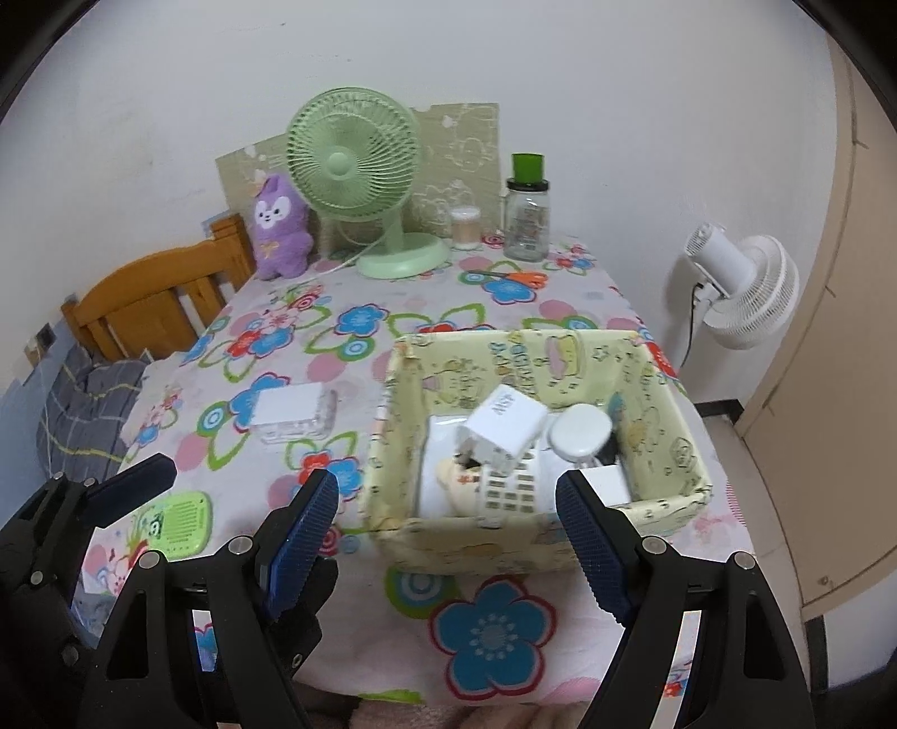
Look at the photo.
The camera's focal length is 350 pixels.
Out of the white box at pixel (505, 424) and the purple plush, which is larger in reality? Answer: The purple plush
To reach the yellow patterned basket at pixel (437, 373), which way would the purple plush need to slide across the image, right or left? Answer: Right
In the photo, does the white box at pixel (505, 424) lie right or left of the purple plush? Answer: Right
Which way, left or right, should the white box at pixel (505, 424) be dragged across the image to reach the green desk fan? Answer: Left
For the green desk fan to reach the purple plush, which depth direction relative to the camera is needed: farther or closer? Answer: Farther
Against the green desk fan as a reference, what is the depth of the white box at pixel (505, 424) relative to the camera? Answer farther or closer. Answer: Closer
depth check: moving the yellow patterned basket at pixel (437, 373) to the purple plush, does it go closer to the camera or farther from it? Answer: Farther
